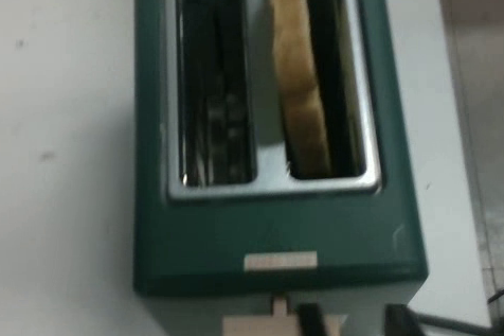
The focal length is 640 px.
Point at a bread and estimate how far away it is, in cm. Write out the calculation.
Location: (292, 43)
Edge pixels: (277, 76), (316, 70)
Size in pixels = √((316 − 277)² + (76 − 70)²) = 39 px
Real size ≈ 1.5 cm
Depth = focal length × real size ÷ size in pixels = 640 × 1.5 ÷ 39 = 24.6 cm
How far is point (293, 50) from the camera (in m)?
0.24
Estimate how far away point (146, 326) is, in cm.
42.4
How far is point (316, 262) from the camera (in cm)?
26.1
